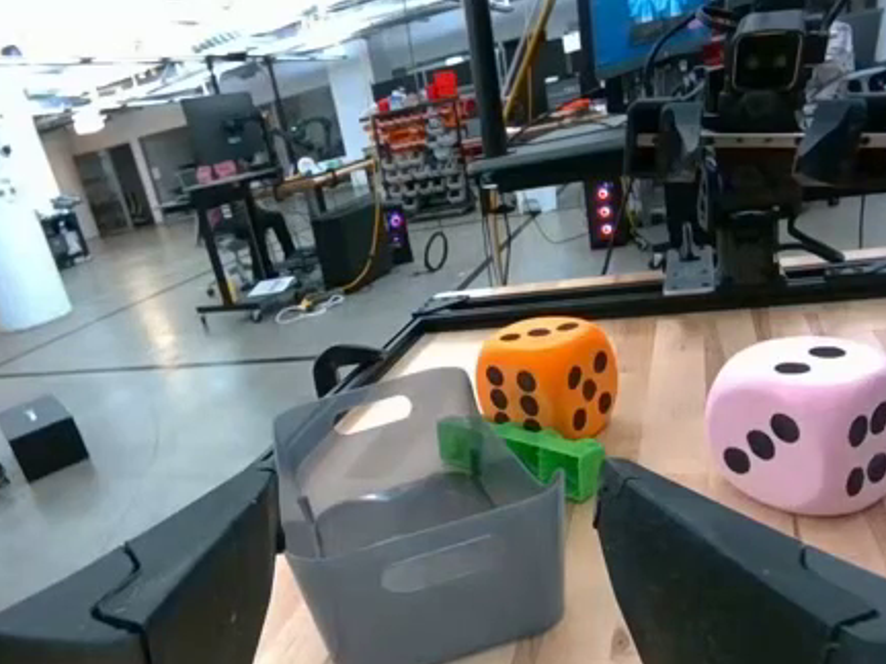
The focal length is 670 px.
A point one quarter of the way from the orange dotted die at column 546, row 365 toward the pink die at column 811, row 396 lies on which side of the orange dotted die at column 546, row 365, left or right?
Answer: right
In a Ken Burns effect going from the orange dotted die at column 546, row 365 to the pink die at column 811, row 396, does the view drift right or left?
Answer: right
